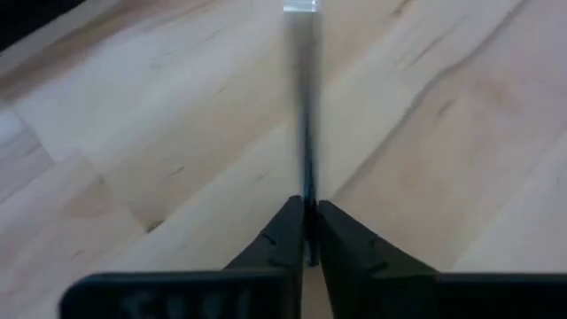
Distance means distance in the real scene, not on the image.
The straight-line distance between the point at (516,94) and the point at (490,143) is 2.4 centimeters.
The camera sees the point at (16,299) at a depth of 8.9 centimeters.
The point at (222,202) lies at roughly 9.8 centimeters from the camera.
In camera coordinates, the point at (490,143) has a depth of 10.8 centimeters.
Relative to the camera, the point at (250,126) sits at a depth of 10.3 centimeters.
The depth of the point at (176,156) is 9.9 centimeters.
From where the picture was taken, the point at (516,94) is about 11.1 centimeters away.
